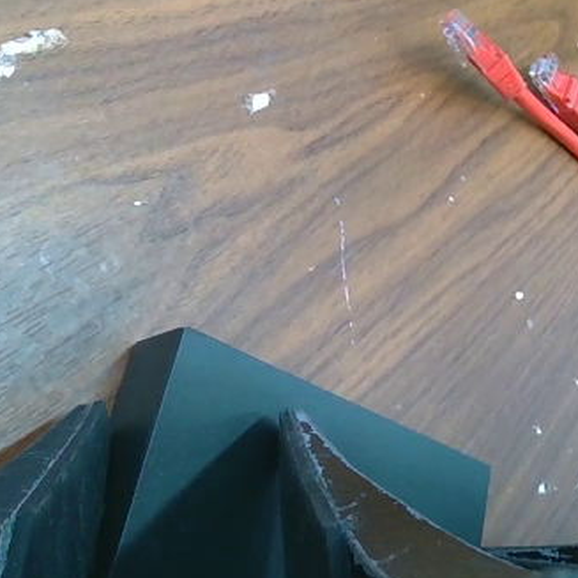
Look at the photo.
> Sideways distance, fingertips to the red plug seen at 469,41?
Right: 9.3 cm.
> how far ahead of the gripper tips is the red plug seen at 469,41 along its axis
Approximately 14.8 cm.
